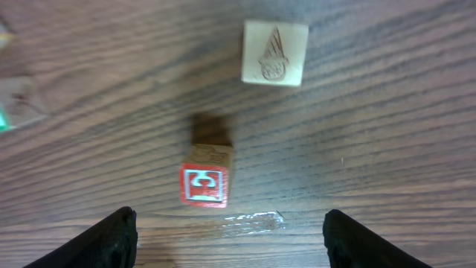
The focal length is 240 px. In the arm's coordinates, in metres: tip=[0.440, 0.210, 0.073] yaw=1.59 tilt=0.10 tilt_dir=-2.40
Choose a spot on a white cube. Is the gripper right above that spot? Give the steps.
White cube: pixel (275, 45)
Spot straight below the gripper: (243, 143)
Error right in the image ~ 0.015 m
Error up in the image ~ 0.066 m
Image right, in the arm's axes = (cos(yaw), sin(yaw)) = (cos(1.59), sin(1.59)) = (-0.019, 1.000)
Image up, in the arm's axes = (-sin(yaw), cos(yaw)) = (-1.000, -0.019)
Move = error right * image right + error up * image up = 0.015 * (-0.019, 1.000) + 0.066 * (-1.000, -0.019) = (-0.066, 0.014) m
New position = tip + move = (0.440, 0.210) + (-0.066, 0.014) = (0.374, 0.224) m
Length of the move = sqrt((-0.066)**2 + 0.014**2) = 0.067 m
Lined up (within 0.02 m)? 0.067 >= 0.02, so no
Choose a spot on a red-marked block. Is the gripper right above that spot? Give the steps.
Red-marked block: pixel (205, 167)
Spot straight below the gripper: (243, 143)
Error right in the image ~ -0.021 m
Error up in the image ~ -0.004 m
Image right, in the arm's axes = (cos(yaw), sin(yaw)) = (cos(1.59), sin(1.59)) = (-0.019, 1.000)
Image up, in the arm's axes = (-sin(yaw), cos(yaw)) = (-1.000, -0.019)
Move = error right * image right + error up * image up = -0.021 * (-0.019, 1.000) + (-0.004) * (-1.000, -0.019) = (0.004, -0.021) m
New position = tip + move = (0.440, 0.210) + (0.004, -0.021) = (0.444, 0.189) m
Length of the move = sqrt(0.004**2 + (-0.021)**2) = 0.021 m
Lined up (within 0.02 m)? 0.021 >= 0.02, so no
